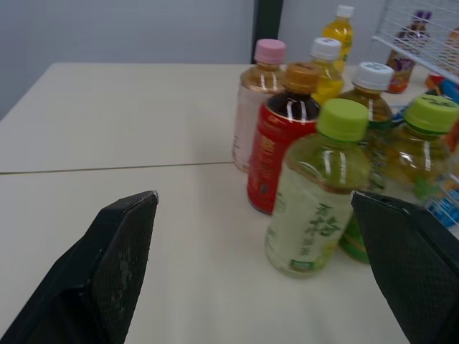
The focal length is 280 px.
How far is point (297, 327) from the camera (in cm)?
22.4
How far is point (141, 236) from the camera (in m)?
0.085
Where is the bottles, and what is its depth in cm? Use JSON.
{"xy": [315, 208], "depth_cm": 20.2}
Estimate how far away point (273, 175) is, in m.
0.269
